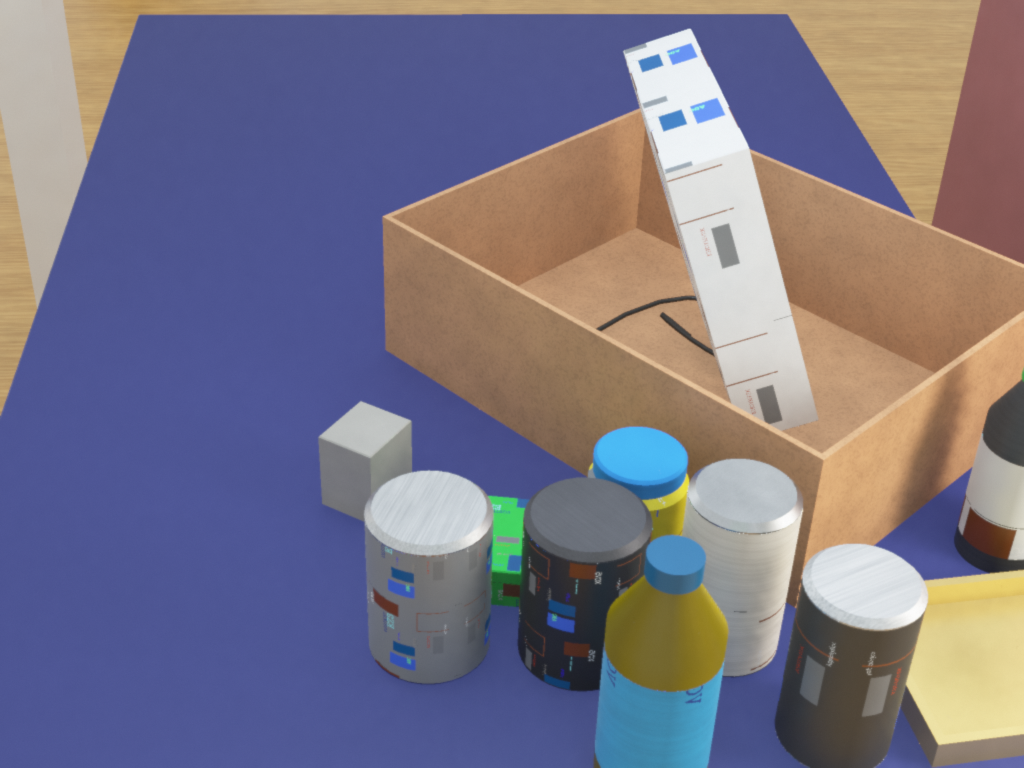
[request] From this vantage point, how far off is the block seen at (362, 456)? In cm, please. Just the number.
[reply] 96.2
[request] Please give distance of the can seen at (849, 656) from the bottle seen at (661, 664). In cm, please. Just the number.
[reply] 10.7
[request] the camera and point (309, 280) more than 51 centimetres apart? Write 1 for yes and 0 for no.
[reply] 1
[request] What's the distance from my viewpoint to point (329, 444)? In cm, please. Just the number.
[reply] 97.3
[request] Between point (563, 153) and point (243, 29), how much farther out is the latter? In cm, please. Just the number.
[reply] 48.9
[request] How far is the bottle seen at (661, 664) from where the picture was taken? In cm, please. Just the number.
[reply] 73.9
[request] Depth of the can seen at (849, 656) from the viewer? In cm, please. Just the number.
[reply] 77.1
